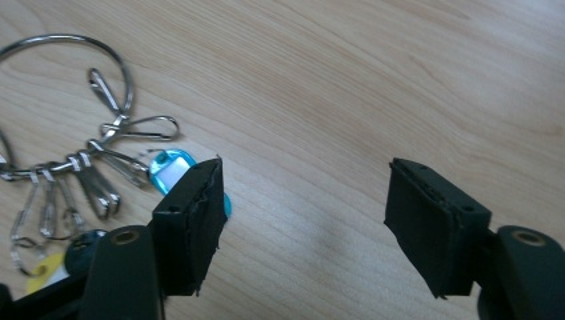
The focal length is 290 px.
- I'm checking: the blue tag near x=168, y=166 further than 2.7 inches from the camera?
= yes
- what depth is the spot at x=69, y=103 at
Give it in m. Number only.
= 0.157
